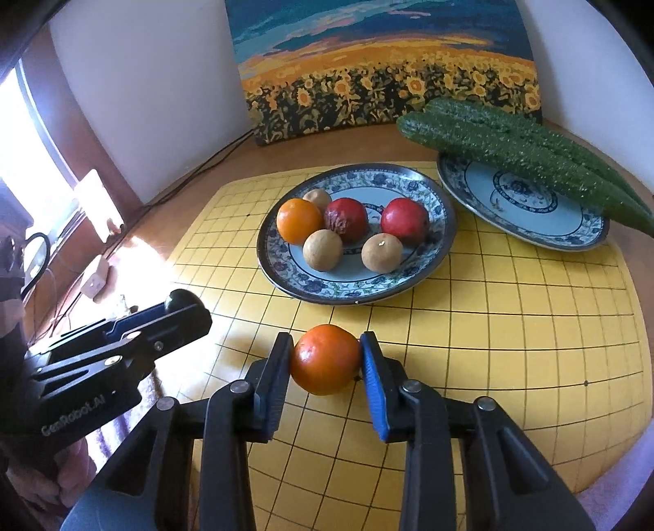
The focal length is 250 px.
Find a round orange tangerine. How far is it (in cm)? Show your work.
Position in the image: (325, 358)
Opposite edges: (299, 339), (352, 381)
Span in the image = √((352 - 299)² + (381 - 339)²) = 68 px
True span ≈ 3.0 cm
Distance from the camera = focal length · true span / span in the image = 250 · 3.0 / 68 = 11.0 cm
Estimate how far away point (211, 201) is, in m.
0.29
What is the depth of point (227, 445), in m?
0.05
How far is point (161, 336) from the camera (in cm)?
9.7
